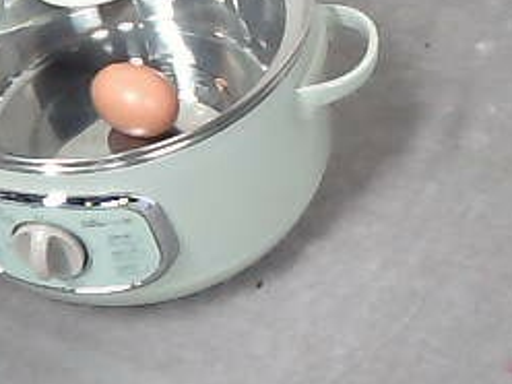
Prompt: how wide would u say the egg is
Round it.
Response: around 0.05 m

Prompt: Checking: how far is the egg from my camera right now? Round it.
Response: around 0.52 m

